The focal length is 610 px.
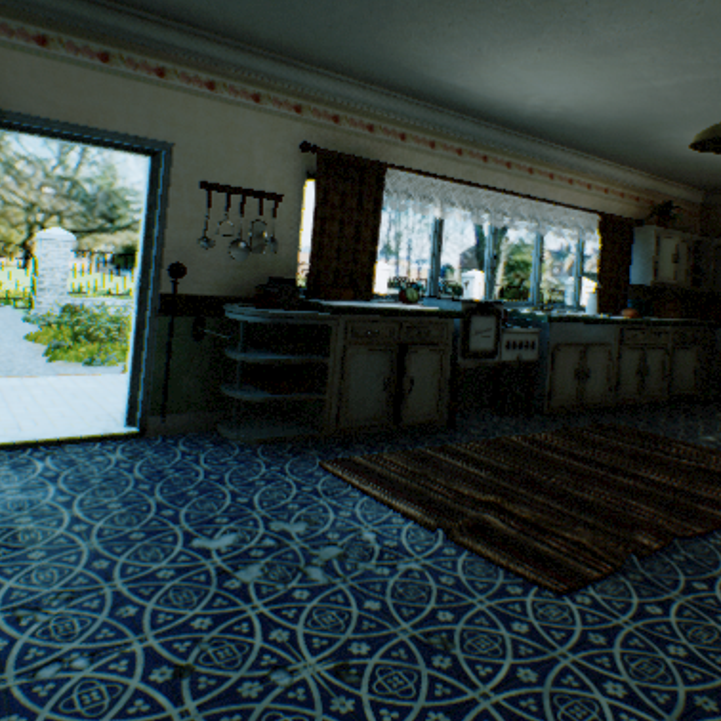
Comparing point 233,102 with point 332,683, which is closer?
point 332,683

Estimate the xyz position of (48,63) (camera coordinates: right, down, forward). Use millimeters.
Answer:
(-2173, -2088, 4115)

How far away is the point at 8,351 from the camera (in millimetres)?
11666

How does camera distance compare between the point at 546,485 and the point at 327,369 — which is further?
the point at 327,369

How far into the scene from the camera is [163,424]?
5080 mm

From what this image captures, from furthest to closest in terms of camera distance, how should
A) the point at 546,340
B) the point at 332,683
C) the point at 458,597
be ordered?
1. the point at 546,340
2. the point at 458,597
3. the point at 332,683

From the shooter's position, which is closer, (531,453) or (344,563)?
(344,563)

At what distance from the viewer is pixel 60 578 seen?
2.89m

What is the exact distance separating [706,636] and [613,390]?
5068 millimetres

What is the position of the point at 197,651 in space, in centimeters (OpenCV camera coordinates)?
(-58, 102, 245)

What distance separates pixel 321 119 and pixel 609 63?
8.27 feet

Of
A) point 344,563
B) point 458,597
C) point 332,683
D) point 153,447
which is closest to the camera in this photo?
point 332,683

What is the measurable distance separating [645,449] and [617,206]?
4.07 meters

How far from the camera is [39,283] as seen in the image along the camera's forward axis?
1712cm

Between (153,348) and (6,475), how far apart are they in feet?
4.28

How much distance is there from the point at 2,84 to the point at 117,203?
7140 centimetres

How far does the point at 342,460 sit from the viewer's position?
15.4ft

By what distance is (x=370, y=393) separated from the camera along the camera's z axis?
5310 mm

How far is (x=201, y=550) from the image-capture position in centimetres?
323

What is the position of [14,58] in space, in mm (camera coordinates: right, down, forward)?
(-2342, -2066, 4003)

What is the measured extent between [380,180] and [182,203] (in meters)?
1.91

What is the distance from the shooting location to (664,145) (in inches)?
262

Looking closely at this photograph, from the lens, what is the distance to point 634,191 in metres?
8.38
